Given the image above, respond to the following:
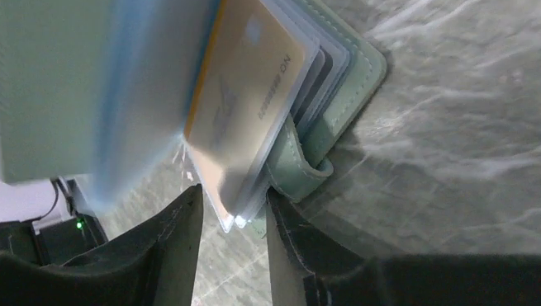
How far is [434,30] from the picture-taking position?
0.298 feet

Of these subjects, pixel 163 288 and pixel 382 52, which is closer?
pixel 163 288

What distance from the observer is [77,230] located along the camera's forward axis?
49.5 centimetres

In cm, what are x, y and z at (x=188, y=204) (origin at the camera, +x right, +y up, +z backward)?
(-2.7, -1.7, -11.6)

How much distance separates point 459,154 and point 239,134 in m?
0.07

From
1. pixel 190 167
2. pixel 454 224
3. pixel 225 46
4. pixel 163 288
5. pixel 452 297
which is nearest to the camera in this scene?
pixel 452 297

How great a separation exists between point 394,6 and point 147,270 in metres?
0.09

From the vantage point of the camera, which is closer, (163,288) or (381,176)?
(163,288)

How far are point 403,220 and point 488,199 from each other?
2.6cm

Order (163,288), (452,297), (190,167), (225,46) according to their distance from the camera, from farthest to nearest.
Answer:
(190,167), (225,46), (163,288), (452,297)

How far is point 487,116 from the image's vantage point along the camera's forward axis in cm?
8.7

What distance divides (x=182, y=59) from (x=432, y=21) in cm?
8.1

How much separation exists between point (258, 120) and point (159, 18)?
0.150 feet

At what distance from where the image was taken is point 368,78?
4.13 inches

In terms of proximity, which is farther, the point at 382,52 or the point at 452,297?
the point at 382,52

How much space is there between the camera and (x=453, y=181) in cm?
9.7

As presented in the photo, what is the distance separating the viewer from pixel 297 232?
9.5cm

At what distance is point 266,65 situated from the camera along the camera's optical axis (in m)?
0.12

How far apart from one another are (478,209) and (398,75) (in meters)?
0.04

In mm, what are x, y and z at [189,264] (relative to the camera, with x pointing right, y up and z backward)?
(-26, -36, -115)

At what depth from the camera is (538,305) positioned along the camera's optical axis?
0.104 feet

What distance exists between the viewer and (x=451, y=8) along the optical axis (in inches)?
3.42

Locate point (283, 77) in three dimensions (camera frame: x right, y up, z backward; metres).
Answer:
(0.004, 0.023, -0.111)
